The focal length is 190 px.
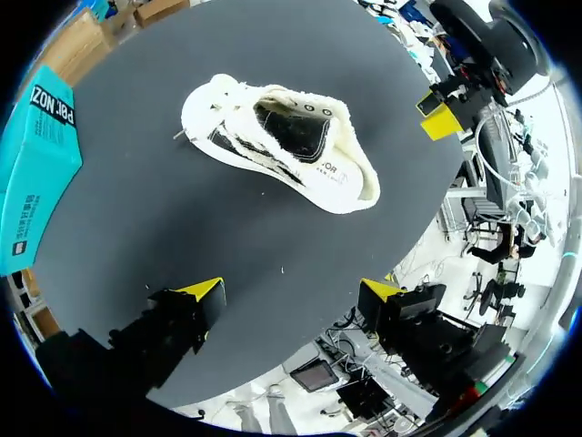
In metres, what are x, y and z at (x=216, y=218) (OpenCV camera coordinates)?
(-0.092, 0.006, 0.221)

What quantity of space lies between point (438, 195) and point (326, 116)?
357mm

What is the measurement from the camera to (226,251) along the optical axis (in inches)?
8.86

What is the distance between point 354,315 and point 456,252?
167.8 cm

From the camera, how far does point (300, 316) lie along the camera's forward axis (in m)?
0.254

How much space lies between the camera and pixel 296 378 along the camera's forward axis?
708 mm

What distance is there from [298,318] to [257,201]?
17.7 centimetres

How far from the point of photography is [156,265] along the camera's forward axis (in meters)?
0.198

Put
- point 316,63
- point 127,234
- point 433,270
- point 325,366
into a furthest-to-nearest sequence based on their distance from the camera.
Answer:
point 433,270 > point 325,366 > point 316,63 > point 127,234

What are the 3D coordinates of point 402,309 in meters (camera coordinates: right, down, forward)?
(0.045, 0.039, 0.062)

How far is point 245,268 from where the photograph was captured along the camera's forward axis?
232mm

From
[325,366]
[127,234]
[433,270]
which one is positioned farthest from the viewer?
[433,270]

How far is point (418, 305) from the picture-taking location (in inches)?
2.45

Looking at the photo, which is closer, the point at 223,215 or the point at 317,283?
the point at 223,215

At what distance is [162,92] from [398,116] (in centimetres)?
42.0

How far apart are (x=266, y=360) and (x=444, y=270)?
2206 mm

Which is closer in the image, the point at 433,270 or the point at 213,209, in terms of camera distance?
the point at 213,209

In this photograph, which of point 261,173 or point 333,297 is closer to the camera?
point 261,173

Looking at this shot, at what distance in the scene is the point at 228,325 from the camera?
225 mm

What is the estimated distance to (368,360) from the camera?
0.725m

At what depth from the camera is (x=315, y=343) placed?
2.848ft

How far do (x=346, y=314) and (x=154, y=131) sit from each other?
3.970ft

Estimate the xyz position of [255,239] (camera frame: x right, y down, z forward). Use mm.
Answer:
(-47, 32, 235)
